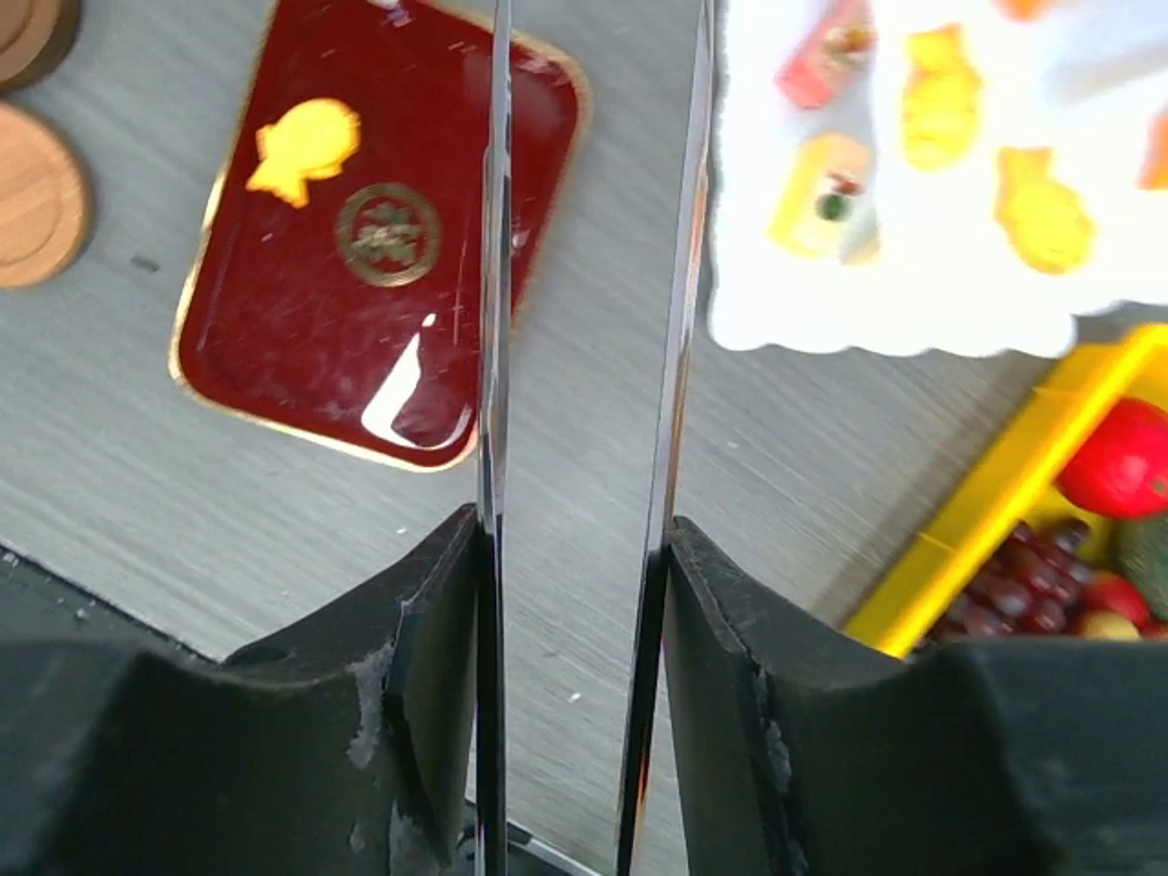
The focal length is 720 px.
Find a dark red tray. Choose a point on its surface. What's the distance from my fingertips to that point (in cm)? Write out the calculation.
Where the fingertips would meet: pixel (573, 523), depth ~ 14.9 cm
Dark red tray: pixel (342, 347), depth ~ 40.3 cm
Forward = object depth - fingertip depth = 40.3 - 14.9 = 25.4 cm
Right of the fingertips ~ -13.6 cm
Down from the fingertips ~ -6.9 cm
Total distance = sqrt(forward**2 + right**2 + down**2) = sqrt(25.4**2 + (-13.6)**2 + (-6.9)**2) = 29.6 cm
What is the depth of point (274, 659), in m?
0.070
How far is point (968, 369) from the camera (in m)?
0.476
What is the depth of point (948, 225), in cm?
30.9
